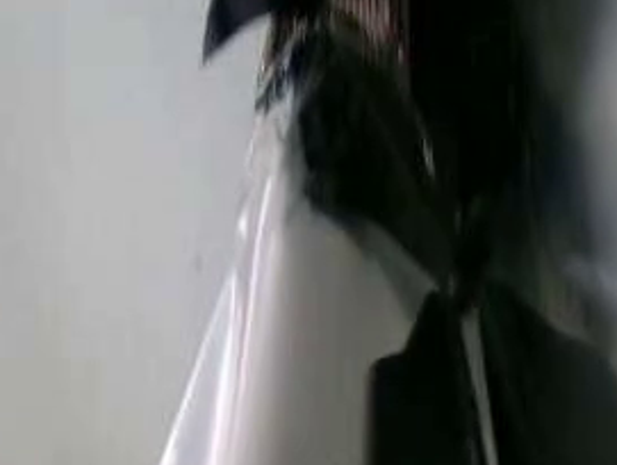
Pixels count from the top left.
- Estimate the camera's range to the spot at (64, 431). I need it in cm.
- 37.3 centimeters
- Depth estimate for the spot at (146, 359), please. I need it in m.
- 0.300 meters
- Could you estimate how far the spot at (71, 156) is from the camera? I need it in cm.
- 30.1 centimeters
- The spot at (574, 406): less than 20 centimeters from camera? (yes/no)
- Yes
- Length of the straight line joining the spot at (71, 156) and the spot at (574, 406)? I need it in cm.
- 24.0 centimeters
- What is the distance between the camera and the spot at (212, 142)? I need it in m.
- 0.238 meters
